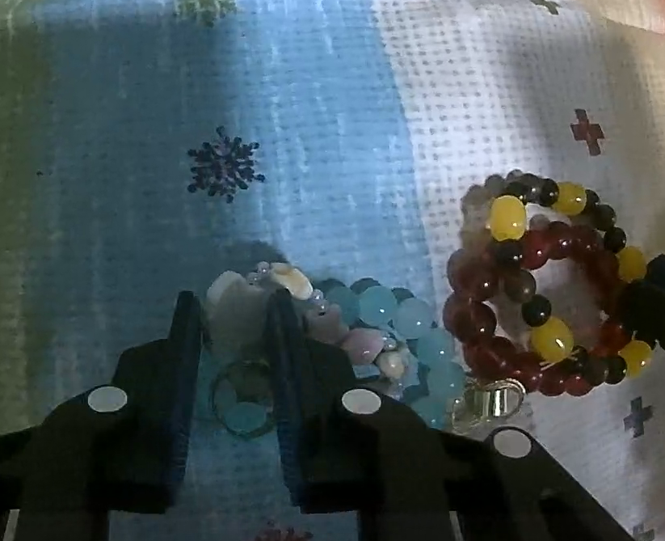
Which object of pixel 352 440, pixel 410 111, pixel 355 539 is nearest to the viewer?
pixel 352 440

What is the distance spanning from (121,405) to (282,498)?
2.94 inches

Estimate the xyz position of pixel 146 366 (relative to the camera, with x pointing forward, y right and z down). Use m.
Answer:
(0.085, -0.033, 0.018)

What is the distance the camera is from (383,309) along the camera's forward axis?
0.142 m

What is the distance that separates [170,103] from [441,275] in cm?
9.8

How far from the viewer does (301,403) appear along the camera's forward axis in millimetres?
81

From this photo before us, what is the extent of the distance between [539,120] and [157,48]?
0.139 metres

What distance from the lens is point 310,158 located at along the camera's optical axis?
145mm

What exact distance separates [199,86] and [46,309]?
8.1 cm

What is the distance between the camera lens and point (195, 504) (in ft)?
0.400

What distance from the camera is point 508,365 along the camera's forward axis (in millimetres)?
146

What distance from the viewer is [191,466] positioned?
0.123 m

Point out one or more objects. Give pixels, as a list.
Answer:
- bracelets (538, 291)
- pale shell bracelet (247, 291)
- light blue bead bracelet (418, 332)

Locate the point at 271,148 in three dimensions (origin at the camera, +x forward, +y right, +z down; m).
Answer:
(0.143, -0.018, -0.036)

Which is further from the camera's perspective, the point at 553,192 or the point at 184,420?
the point at 553,192

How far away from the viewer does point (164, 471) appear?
63 mm

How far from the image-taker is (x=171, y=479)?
6.3cm

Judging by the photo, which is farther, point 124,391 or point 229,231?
point 229,231
